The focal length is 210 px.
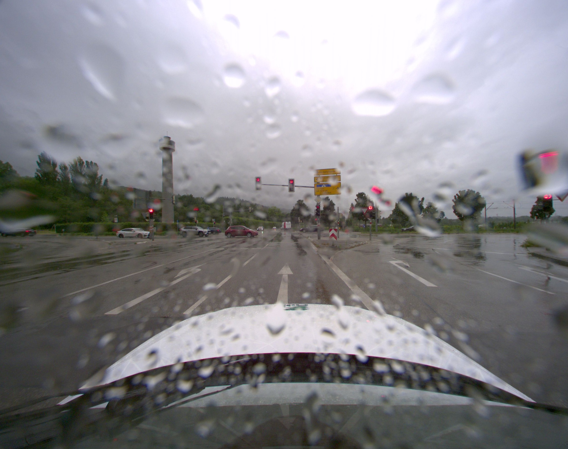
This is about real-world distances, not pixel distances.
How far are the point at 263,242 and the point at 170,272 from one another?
444 inches

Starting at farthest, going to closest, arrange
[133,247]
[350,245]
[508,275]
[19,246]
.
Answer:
[19,246] → [133,247] → [350,245] → [508,275]

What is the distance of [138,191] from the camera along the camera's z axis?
25.4 m

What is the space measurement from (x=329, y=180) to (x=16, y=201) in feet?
272

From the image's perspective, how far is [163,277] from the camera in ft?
20.4

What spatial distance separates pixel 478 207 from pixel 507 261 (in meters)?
49.3

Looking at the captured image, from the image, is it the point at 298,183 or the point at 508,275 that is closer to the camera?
the point at 508,275

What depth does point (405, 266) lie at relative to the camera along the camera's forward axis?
7702 millimetres

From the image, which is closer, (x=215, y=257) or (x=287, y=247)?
(x=215, y=257)

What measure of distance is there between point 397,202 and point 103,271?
2810 inches

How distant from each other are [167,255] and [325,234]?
9298 millimetres

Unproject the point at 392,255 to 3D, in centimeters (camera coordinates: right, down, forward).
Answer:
(508, 156, 1036)

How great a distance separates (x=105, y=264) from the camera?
8951 millimetres

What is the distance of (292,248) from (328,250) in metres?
2.37

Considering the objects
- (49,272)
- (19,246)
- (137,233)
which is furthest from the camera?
(137,233)

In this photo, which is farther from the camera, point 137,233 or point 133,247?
point 137,233

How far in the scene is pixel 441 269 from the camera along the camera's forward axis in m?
7.13

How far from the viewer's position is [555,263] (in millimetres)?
8526

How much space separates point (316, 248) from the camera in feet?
45.7

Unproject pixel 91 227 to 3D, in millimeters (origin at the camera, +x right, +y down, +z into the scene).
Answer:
(-47922, 992, 51885)

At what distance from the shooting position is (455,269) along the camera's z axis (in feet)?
24.5

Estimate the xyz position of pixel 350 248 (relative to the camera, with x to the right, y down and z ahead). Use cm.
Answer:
(401, 158, 1366)

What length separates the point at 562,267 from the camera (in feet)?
25.7
